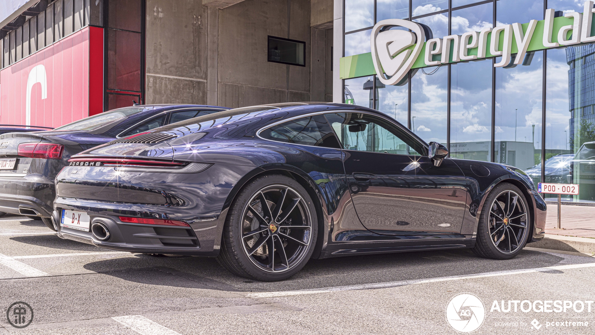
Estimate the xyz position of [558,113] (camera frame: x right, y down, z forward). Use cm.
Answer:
(628, -129, 1273)

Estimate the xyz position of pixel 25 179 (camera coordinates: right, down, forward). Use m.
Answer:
(-2.56, 0.11, 4.97)

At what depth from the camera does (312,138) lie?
4141 mm

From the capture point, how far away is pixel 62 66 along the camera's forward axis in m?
23.0

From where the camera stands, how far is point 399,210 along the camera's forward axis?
4.43 meters

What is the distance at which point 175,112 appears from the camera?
607 centimetres

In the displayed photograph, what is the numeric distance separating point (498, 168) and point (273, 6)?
21930 mm

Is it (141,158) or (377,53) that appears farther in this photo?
(377,53)

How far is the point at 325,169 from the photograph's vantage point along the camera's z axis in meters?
4.01

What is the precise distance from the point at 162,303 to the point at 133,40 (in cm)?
2066

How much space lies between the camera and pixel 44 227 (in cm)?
662

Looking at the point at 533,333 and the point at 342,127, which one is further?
the point at 342,127

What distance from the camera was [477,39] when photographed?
1366 cm

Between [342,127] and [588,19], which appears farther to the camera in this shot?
[588,19]

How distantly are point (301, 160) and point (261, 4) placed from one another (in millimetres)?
22742

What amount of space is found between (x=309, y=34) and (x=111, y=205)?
24.5 m

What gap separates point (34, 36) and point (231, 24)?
1030cm

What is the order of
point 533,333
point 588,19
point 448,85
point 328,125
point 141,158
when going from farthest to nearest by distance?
1. point 448,85
2. point 588,19
3. point 328,125
4. point 141,158
5. point 533,333

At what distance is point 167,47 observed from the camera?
2245cm

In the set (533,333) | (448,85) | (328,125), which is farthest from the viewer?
(448,85)

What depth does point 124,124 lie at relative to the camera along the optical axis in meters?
5.60

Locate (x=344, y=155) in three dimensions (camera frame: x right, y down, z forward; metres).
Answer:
(0.37, -0.10, 4.19)

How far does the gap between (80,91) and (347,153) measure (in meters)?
19.6
